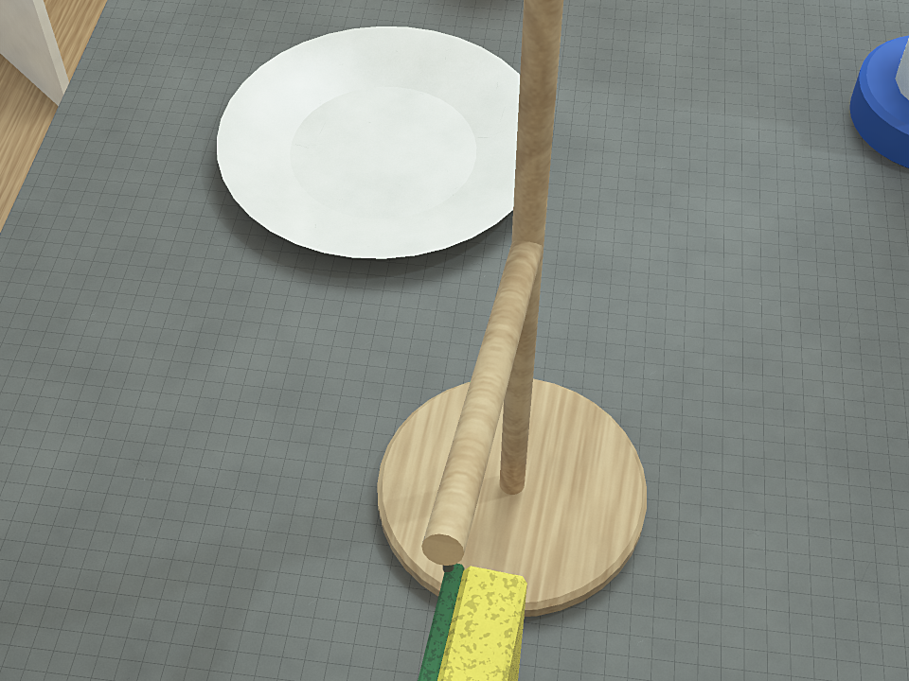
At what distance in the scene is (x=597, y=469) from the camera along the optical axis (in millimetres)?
724

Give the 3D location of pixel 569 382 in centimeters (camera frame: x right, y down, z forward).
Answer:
(7.0, 2.5, 77.7)

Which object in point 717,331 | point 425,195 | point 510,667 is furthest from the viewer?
point 425,195

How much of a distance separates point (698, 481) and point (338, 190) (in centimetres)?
31.3

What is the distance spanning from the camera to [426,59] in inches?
36.82

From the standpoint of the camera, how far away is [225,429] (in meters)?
0.76

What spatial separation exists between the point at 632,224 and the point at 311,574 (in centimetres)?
32.3

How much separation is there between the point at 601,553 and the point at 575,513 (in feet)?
0.09

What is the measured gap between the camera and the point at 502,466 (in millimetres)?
698

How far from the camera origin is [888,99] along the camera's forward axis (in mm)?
876

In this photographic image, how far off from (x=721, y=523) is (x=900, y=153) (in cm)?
31.8

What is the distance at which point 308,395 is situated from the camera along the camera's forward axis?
2.532 ft

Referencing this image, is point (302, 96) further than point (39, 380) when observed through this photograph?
Yes

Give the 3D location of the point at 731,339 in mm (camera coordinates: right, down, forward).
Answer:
(172, -1, 797)

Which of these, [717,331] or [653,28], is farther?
[653,28]

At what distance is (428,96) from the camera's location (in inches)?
36.39

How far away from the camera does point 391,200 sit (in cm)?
86.2
